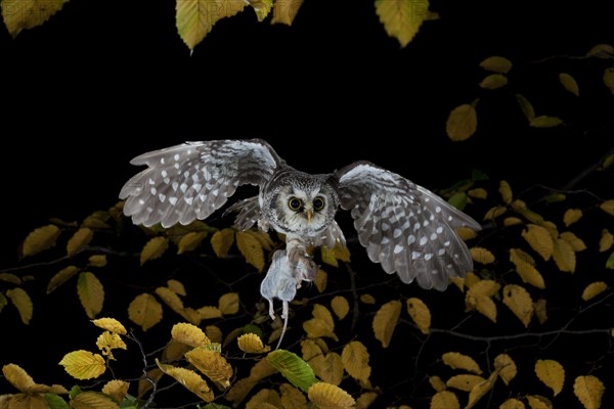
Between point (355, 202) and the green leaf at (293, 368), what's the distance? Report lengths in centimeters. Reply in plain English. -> They're about 26 centimetres apart.
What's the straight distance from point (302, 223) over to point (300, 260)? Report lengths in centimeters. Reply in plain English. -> approx 5 centimetres
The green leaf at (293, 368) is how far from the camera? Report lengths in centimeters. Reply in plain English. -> That's 147 centimetres.
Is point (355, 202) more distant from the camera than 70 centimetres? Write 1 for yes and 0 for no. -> 1
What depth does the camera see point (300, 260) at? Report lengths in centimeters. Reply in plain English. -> I'd estimate 139 centimetres.
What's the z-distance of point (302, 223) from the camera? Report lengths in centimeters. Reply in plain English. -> Estimated at 141 centimetres.
